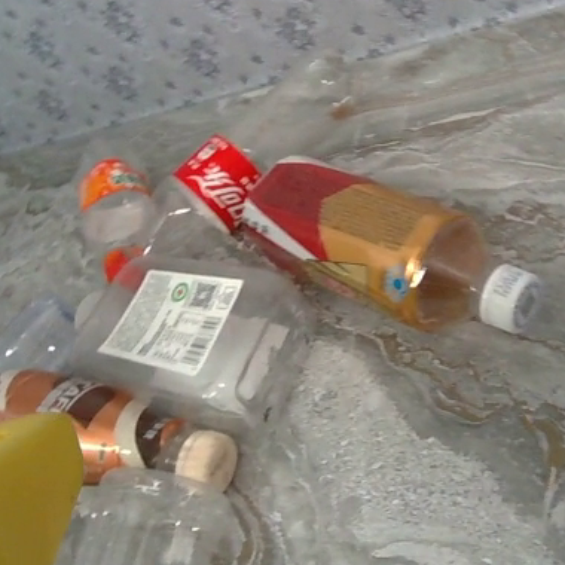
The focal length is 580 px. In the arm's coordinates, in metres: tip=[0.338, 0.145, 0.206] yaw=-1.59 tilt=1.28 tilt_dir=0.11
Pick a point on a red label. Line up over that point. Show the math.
Red label: at (372, 238)
Going straight down, the gripper lands: below the picture
Gap right in the picture: about -0.044 m
Gap up in the picture: about 0.165 m
Picture right, in the arm's axes = (cos(yaw), sin(yaw)) = (cos(-1.59), sin(-1.59)) = (-0.019, -1.000)
Picture up, in the arm's axes = (-sin(yaw), cos(yaw)) = (1.000, -0.019)
Move = gap right * picture right + gap up * picture up = -0.044 * (-0.019, -1.000) + 0.165 * (1.000, -0.019) = (0.166, 0.041) m
Target = tip + move = (0.338, 0.145) + (0.166, 0.041) = (0.504, 0.186) m
Length of the move = sqrt(0.166^2 + 0.041^2) = 0.171 m
Lined up already (within 0.02 m)? 0.171 >= 0.02, so no
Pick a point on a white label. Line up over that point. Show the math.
White label: at (179, 327)
Going straight down, the gripper lands: below the picture
Gap right in the picture: about -0.171 m
Gap up in the picture: about 0.155 m
Picture right, in the arm's axes = (cos(yaw), sin(yaw)) = (cos(-1.59), sin(-1.59)) = (-0.019, -1.000)
Picture up, in the arm's axes = (-sin(yaw), cos(yaw)) = (1.000, -0.019)
Move = gap right * picture right + gap up * picture up = -0.171 * (-0.019, -1.000) + 0.155 * (1.000, -0.019) = (0.158, 0.168) m
Target = tip + move = (0.338, 0.145) + (0.158, 0.168) = (0.496, 0.313) m
Length of the move = sqrt(0.158^2 + 0.168^2) = 0.231 m
Lined up already (within 0.02 m)? 0.231 >= 0.02, so no
